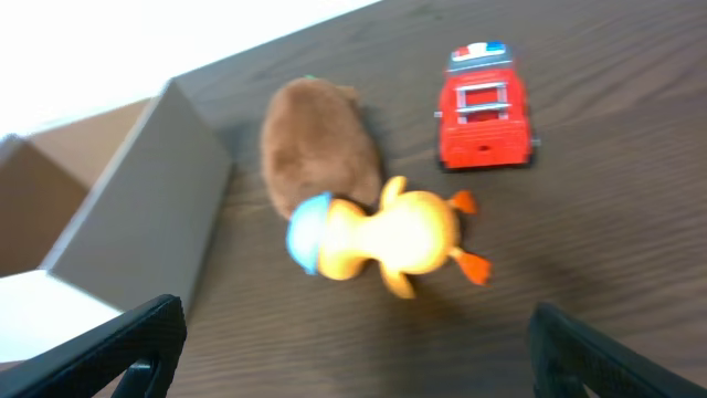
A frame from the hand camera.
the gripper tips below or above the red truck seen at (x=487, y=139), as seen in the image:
Below.
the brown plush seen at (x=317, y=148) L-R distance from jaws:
23mm to the left.
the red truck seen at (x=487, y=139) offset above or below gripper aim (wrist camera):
9mm up.
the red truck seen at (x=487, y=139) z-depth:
231mm.
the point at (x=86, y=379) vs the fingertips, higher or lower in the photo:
Lower.
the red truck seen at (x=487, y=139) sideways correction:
88mm to the right.
